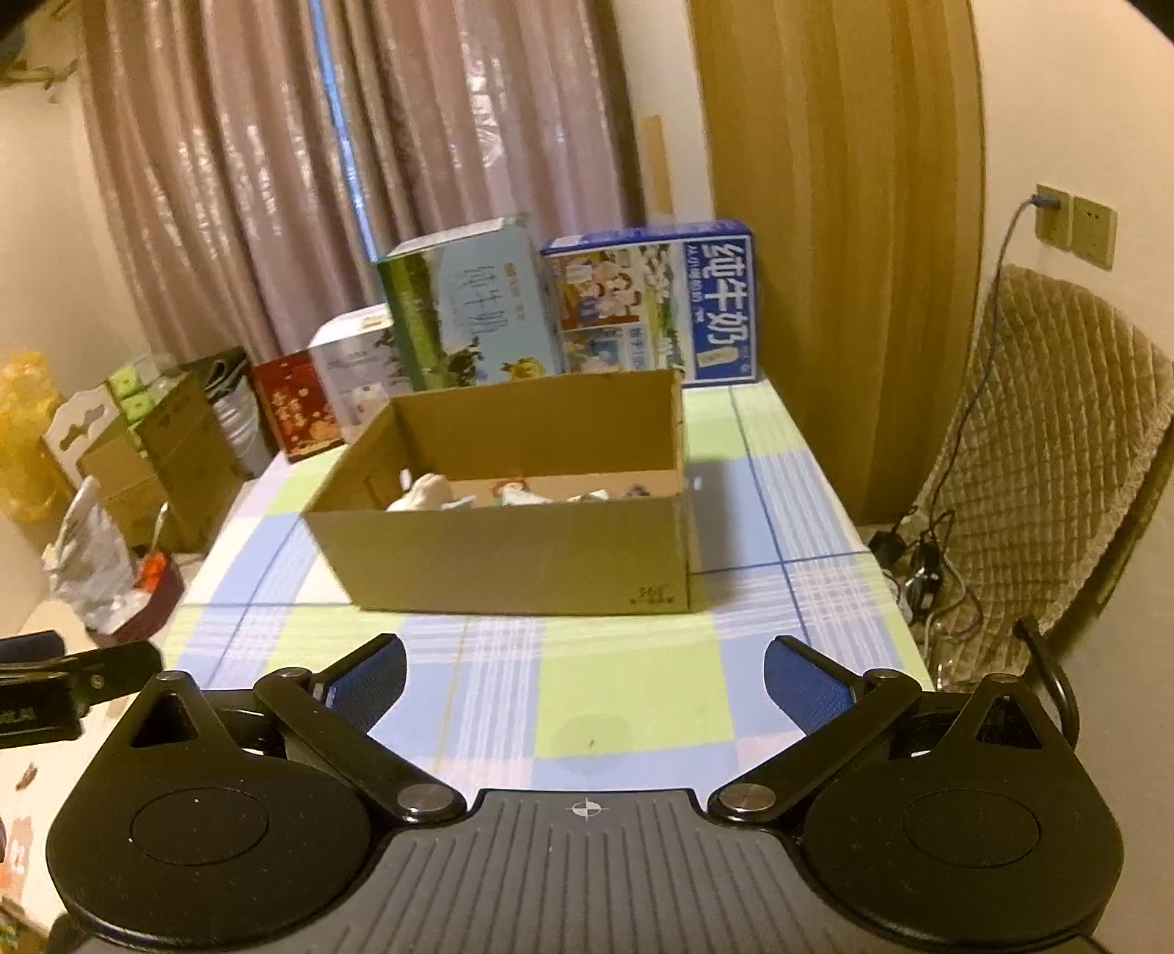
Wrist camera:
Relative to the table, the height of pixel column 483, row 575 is 5 centimeters.
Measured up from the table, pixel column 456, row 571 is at 6 centimeters.
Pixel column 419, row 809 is 32 centimeters above the table.
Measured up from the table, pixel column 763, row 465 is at 0 centimeters.
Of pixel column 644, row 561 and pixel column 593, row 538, pixel column 644, row 561 is lower.
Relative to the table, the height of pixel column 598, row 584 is 4 centimeters.
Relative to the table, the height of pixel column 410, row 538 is 10 centimeters.
